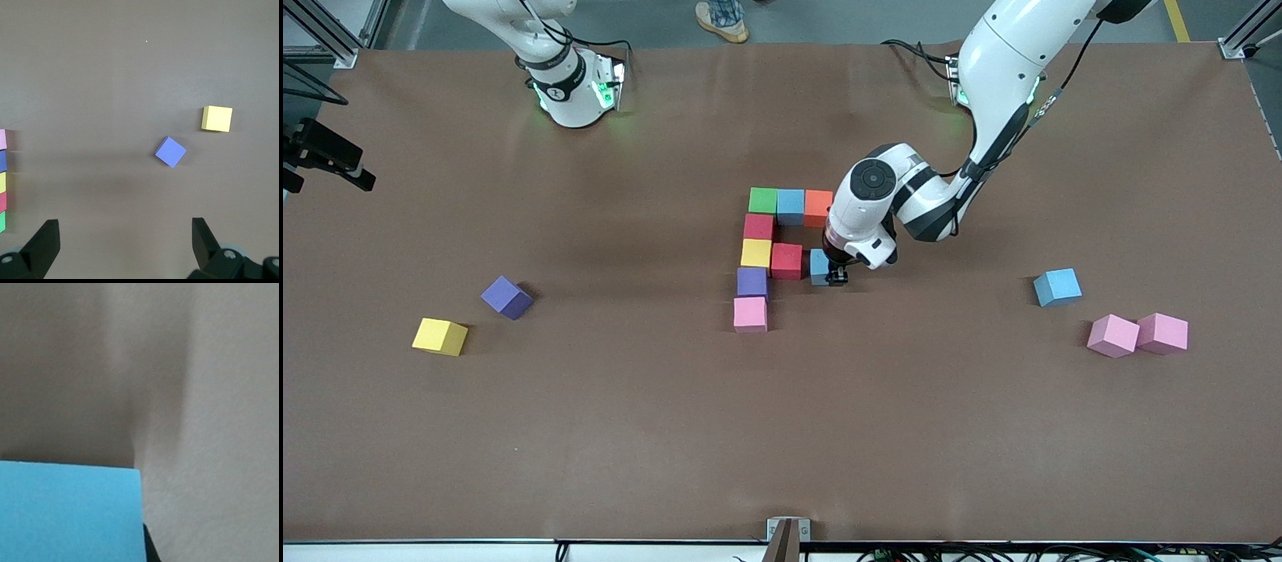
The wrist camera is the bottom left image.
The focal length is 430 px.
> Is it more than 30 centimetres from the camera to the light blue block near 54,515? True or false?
False.
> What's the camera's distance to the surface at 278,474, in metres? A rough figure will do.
Roughly 0.18 metres.
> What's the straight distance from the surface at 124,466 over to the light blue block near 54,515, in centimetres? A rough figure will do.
Roughly 5 centimetres.
